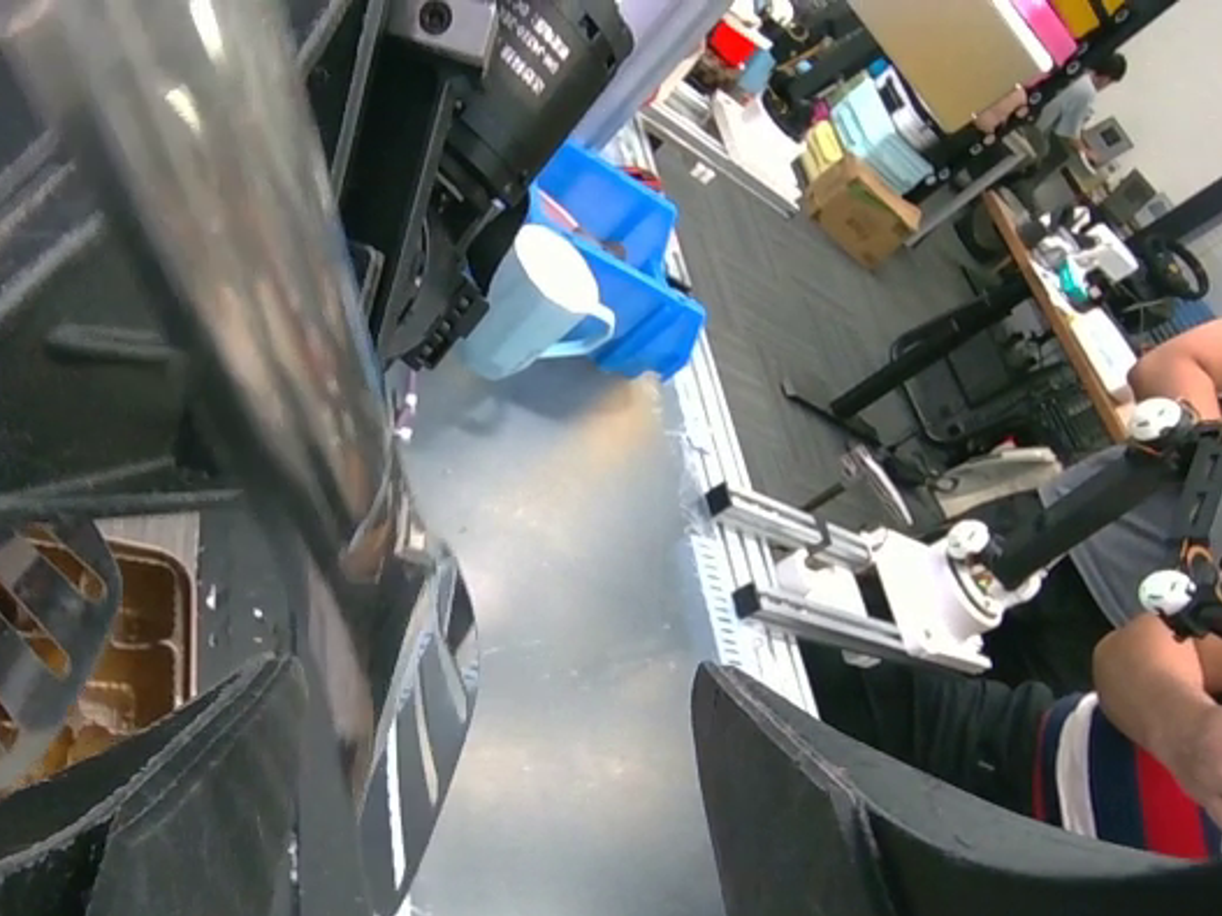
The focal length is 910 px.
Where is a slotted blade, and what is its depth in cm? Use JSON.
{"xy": [26, 650], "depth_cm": 13.9}
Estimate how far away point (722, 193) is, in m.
3.884
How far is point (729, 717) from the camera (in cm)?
12.2
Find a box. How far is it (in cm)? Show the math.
Pixel: (866, 219)
Endpoints: (833, 239), (885, 186)
Apparent span = √((885 - 833)² + (239 - 186)²) = 74 px
Real span ≈ 33.5 cm
Distance = focal length × real span / apparent span = 910 × 33.5 / 74 = 412.0 cm
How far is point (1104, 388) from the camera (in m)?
2.423
